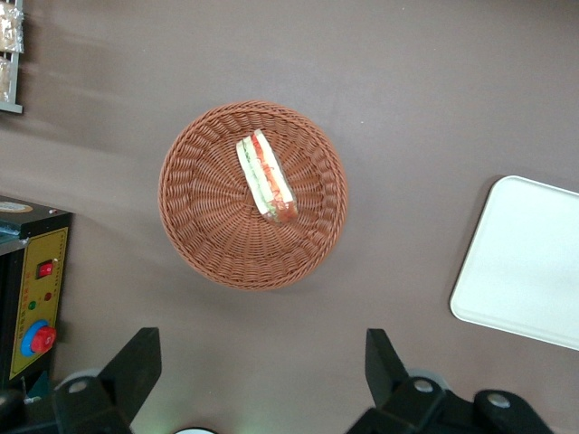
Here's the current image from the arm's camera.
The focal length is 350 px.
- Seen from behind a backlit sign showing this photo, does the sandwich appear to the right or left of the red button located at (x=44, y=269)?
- left
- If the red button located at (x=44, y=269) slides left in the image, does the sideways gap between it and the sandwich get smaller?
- no
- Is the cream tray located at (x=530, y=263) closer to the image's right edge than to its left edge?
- yes
